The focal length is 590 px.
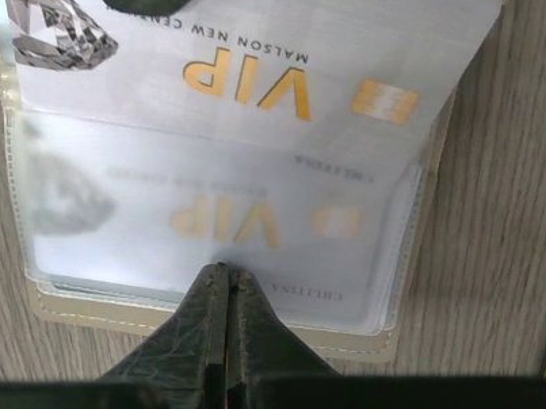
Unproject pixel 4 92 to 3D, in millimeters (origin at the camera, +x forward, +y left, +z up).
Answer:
(125, 59, 25)

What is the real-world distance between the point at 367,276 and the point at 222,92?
60mm

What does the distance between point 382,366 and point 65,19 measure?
123 mm

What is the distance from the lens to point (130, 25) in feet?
0.362

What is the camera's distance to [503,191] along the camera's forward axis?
140 mm

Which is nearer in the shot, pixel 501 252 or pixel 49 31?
pixel 49 31

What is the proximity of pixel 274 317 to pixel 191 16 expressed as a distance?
5.7cm

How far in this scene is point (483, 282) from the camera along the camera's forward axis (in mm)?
153

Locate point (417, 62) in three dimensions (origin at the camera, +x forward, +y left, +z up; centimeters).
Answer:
(10.9, -2.6, 2.6)

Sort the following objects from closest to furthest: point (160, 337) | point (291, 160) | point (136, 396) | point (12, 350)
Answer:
point (136, 396), point (160, 337), point (291, 160), point (12, 350)

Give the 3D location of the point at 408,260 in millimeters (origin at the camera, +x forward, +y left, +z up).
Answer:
(146, -33, -14)

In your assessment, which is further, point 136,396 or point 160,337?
point 160,337

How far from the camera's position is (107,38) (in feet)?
0.370

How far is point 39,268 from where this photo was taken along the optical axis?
0.154 metres

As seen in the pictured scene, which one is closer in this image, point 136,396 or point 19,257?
point 136,396

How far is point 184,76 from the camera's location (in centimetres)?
11.7

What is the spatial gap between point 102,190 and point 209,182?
0.026m

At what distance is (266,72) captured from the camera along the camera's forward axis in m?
0.114

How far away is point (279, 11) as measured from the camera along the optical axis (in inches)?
4.13

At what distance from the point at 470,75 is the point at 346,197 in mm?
37

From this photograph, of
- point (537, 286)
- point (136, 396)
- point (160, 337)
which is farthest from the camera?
point (537, 286)

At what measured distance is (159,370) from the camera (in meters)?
0.082

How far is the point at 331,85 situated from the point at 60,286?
0.094m
